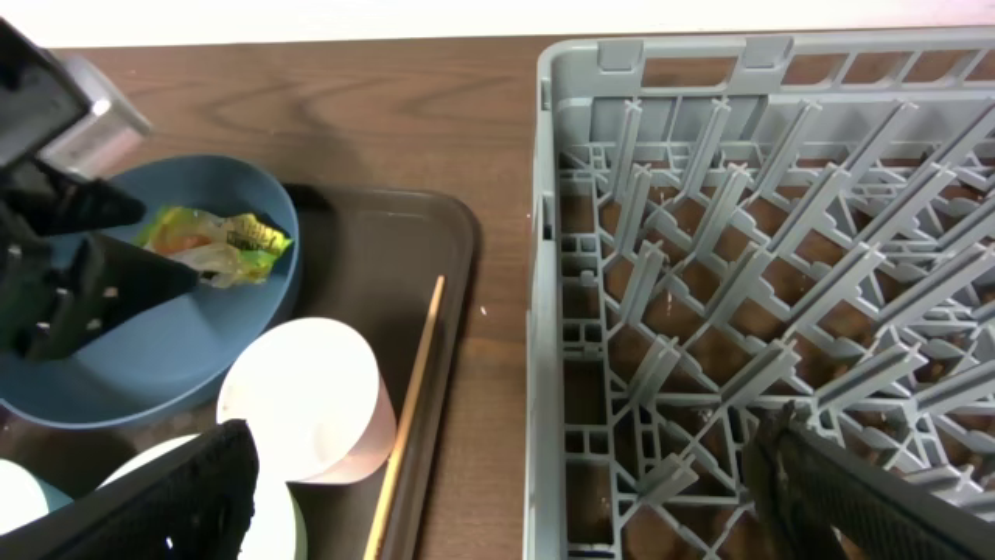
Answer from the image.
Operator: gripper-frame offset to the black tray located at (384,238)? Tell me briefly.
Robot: Go 8.3 cm left, 6.0 cm down and 28.6 cm forward.
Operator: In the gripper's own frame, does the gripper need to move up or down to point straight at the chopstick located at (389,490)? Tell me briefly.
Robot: Shift down.
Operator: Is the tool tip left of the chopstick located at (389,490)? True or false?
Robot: False
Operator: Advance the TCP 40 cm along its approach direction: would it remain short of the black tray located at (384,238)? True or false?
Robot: False
